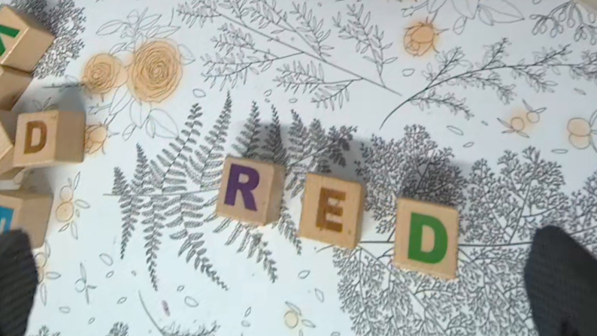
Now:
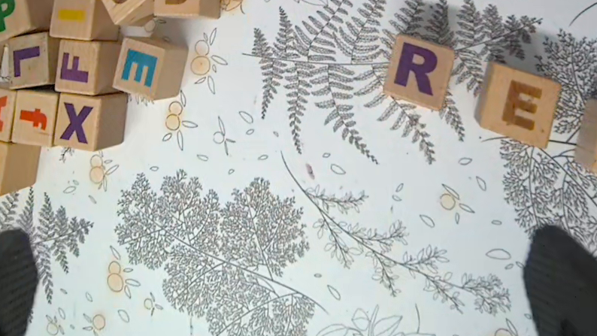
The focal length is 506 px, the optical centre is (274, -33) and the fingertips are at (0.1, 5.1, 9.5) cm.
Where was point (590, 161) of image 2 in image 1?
[397, 255]
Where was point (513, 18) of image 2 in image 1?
[334, 129]
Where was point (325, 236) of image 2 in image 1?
out of view
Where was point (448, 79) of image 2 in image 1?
[279, 194]
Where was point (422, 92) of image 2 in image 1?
[248, 210]
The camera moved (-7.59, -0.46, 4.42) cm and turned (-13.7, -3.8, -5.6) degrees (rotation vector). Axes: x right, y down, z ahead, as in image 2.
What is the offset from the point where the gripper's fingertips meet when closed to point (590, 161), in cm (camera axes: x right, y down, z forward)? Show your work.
In image 1: (397, 255)
Lens distortion: small
Corrected for the turn = (397, 255) rotated by (13.7, 3.8, 5.6) degrees = (398, 126)
Parallax in x = 398 - 590 = -192 px
Pixels from centre = 398 - 274 = 124 px
Depth = (focal length · move right - pixels from centre · move ahead) / parallax = (506 · (-7.59) - 124 · 4.42) / (-192) = (-3840.54 - 548.08) / (-192) = -4388.62 / (-192) = 22.9 cm
Right of the camera ≈ 14.3 cm
Down from the camera ≈ 8.2 cm
From the fingertips = (right, down, depth) - fingertips = (14.3, 8.2, 22.9) - (0.1, 5.1, 9.5) = (14.2, 3.1, 13.4) cm
Between the fingers? no
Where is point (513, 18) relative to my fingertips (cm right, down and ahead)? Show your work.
In image 1: (334, 129)
Lens distortion: small
Corrected for the turn = (334, 129) rotated by (13.7, 3.8, 5.6) degrees = (355, 10)
Parallax in x = 355 - 513 = -158 px
Pixels from centre = 355 - 274 = 81 px
Depth = (focal length · move right - pixels from centre · move ahead) / parallax = (506 · (-7.59) - 81 · 4.42) / (-158) = (-3840.54 - 358.02) / (-158) = -4198.56 / (-158) = 26.6 cm
Right of the camera ≈ 12.6 cm
Down from the camera ≈ 2.5 cm
From the fingertips = (right, down, depth) - fingertips = (12.6, 2.5, 26.6) - (0.1, 5.1, 9.5) = (12.5, -2.6, 17.1) cm
Between the fingers? no
